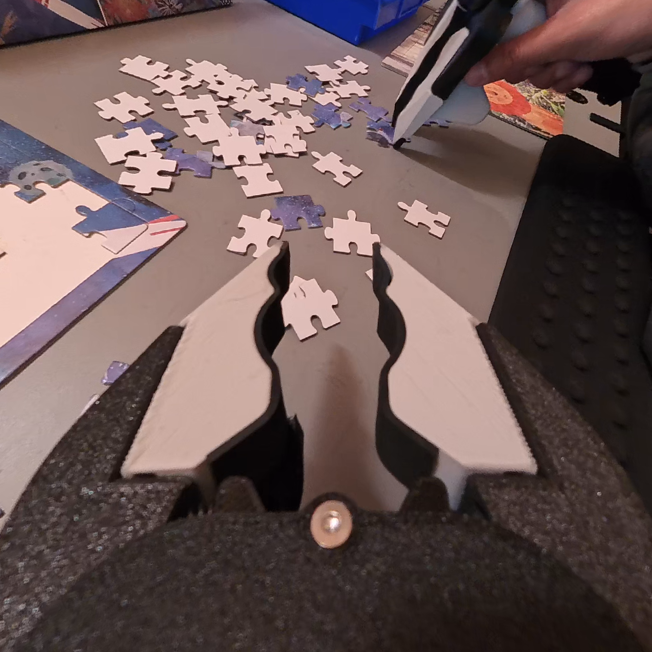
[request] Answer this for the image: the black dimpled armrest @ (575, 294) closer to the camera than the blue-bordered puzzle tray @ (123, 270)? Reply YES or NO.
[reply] NO
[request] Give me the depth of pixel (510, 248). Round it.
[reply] Around 11 inches
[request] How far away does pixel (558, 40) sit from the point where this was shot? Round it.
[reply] Around 8 inches
